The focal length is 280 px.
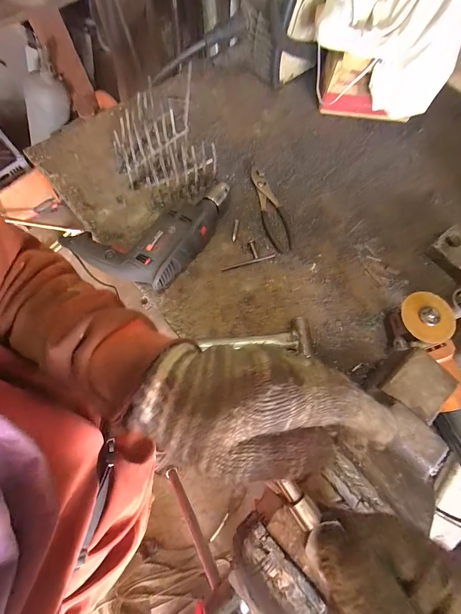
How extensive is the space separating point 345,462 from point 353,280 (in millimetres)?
374

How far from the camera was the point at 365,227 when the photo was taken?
0.575 meters

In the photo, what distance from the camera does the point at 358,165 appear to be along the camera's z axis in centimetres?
61.9

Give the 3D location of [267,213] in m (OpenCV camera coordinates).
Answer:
(0.075, -0.187, 0.568)

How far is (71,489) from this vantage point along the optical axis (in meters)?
0.286

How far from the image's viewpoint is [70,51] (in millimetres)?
1016

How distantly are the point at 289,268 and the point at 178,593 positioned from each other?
126.5 cm

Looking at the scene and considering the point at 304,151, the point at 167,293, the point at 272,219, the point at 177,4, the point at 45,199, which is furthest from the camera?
the point at 45,199

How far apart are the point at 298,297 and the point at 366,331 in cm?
13.3

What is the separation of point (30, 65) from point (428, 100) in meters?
1.470

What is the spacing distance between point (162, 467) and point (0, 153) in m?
1.542

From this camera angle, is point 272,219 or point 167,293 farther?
point 272,219

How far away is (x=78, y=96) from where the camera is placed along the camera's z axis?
3.932 ft

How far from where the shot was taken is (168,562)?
106.2cm

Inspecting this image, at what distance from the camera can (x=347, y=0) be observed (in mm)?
494

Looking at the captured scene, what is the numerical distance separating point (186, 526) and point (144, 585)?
0.719 feet

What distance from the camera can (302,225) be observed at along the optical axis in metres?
0.569

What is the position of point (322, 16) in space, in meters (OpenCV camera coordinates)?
(0.167, -0.526, 0.511)

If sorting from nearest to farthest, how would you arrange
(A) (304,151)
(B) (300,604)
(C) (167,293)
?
(B) (300,604) < (C) (167,293) < (A) (304,151)

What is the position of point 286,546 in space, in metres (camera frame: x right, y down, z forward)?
(0.044, 0.192, 0.226)

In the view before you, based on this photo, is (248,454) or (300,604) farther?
(300,604)

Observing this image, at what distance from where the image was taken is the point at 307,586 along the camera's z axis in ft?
0.704

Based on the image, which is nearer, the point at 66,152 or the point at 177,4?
the point at 66,152
